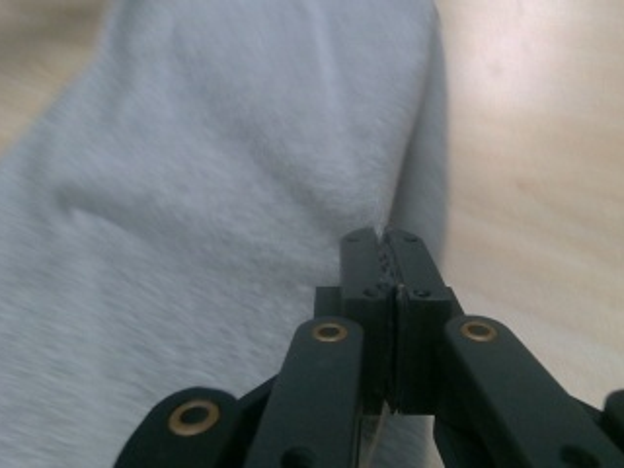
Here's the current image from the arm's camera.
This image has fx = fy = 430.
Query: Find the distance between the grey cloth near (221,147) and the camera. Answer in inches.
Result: approx. 7.8 in
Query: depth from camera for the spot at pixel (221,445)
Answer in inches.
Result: approx. 2.1 in
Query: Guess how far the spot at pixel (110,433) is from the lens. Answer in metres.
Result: approx. 0.147 m
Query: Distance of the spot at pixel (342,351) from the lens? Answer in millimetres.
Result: approx. 67 mm
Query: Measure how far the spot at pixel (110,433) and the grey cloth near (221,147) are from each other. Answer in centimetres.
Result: approx. 12.2 cm
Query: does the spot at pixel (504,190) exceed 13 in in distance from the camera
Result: no
